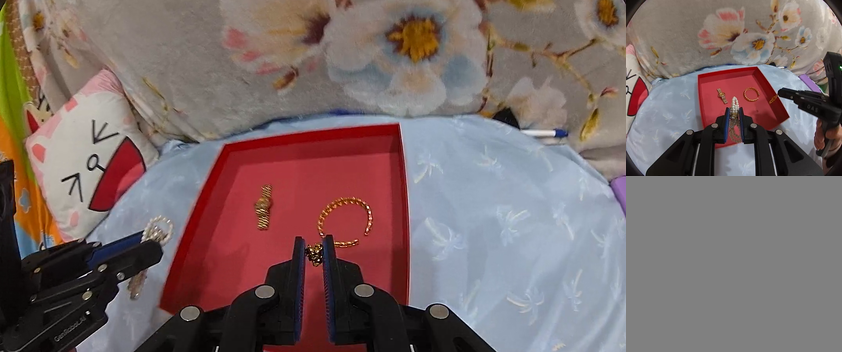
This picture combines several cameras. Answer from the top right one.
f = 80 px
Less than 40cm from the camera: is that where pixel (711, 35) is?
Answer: Yes.
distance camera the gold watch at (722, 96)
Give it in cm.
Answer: About 27.6cm.
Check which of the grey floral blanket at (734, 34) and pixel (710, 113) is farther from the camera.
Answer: The grey floral blanket at (734, 34).
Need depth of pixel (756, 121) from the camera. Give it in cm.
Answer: About 24.0cm.
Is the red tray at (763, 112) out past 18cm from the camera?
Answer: Yes.
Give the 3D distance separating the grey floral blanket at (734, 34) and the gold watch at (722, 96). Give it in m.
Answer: About 0.241m.
